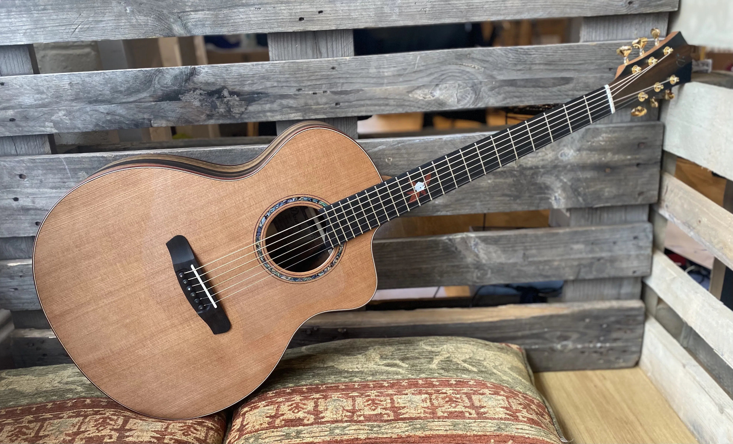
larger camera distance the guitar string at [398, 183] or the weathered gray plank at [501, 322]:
weathered gray plank
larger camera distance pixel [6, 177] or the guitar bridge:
pixel [6, 177]
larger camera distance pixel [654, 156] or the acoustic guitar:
pixel [654, 156]
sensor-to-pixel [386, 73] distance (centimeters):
121.6
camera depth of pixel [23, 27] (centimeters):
116.3
